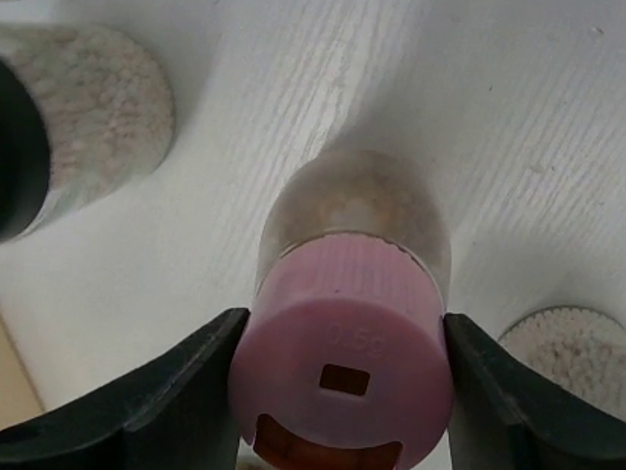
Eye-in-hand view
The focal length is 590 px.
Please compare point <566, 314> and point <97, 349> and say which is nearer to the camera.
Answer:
Point <566, 314>.
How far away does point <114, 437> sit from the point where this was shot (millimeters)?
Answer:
About 76 mm.
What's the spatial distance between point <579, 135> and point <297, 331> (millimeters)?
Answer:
About 158 mm.
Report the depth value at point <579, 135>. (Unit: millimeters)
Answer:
About 219 mm.
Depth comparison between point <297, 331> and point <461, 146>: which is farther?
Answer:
Point <461, 146>.
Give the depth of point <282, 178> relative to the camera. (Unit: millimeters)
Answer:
About 247 mm.
